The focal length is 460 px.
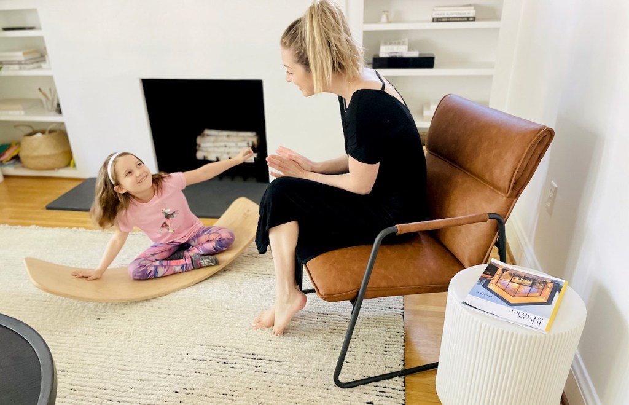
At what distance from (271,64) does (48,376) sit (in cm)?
224

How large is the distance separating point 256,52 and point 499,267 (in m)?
2.09

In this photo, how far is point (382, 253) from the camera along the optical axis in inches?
61.7

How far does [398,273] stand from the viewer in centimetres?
148

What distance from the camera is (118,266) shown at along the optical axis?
2336 millimetres

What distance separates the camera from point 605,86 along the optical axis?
1422 mm

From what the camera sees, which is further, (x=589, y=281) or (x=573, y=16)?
(x=573, y=16)

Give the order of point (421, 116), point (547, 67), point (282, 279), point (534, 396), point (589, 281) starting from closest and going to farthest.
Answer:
1. point (534, 396)
2. point (589, 281)
3. point (282, 279)
4. point (547, 67)
5. point (421, 116)

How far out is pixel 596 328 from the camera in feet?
4.45

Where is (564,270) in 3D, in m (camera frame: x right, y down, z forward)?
(0.89, 0.24, 1.64)

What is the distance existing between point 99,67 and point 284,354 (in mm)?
2412

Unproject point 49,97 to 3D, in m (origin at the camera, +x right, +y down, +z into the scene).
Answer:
(-2.03, -0.80, 3.55)

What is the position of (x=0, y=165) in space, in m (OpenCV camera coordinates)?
(-2.38, -0.28, 3.52)

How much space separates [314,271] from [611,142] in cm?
97

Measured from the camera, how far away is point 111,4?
2.92 m

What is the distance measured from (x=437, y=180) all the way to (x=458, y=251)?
11.6 inches

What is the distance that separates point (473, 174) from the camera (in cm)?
154

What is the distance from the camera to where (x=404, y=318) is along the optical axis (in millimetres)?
1899

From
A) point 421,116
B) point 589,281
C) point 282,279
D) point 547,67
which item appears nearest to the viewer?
point 589,281

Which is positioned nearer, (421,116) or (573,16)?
(573,16)

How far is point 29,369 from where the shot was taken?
1.10 meters

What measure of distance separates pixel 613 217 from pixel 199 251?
167cm

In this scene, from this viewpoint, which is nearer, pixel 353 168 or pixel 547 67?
pixel 353 168
